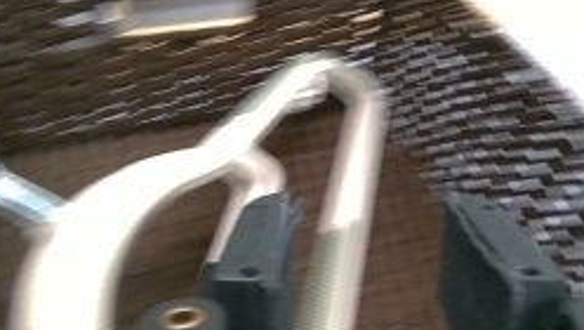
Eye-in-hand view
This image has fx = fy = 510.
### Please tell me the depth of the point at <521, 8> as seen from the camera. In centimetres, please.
Looks like 55.1 centimetres.

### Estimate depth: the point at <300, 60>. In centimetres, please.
34.8 centimetres from the camera.

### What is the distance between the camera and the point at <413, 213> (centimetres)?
That's 30.6 centimetres.

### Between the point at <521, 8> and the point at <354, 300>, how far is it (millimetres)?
They're about 431 millimetres apart.

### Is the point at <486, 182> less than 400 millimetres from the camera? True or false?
True

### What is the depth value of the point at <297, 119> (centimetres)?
The camera is 36.2 centimetres from the point at <297, 119>.

